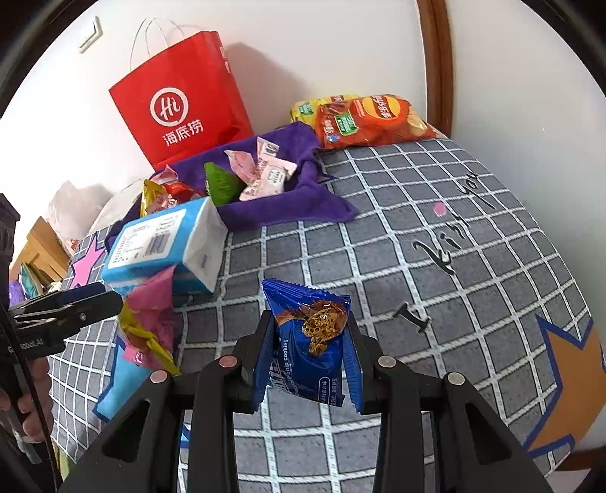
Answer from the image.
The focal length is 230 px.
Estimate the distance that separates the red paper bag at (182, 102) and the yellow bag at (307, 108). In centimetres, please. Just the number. 24
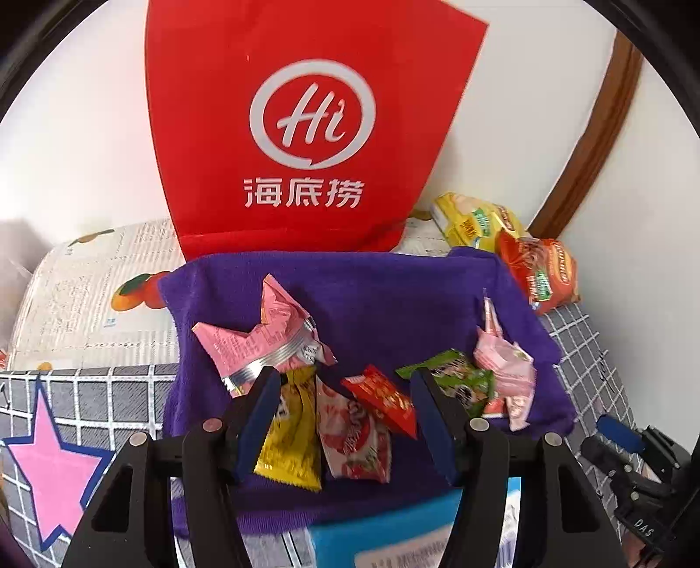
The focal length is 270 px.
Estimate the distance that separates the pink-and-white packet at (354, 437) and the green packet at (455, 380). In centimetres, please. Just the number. 8
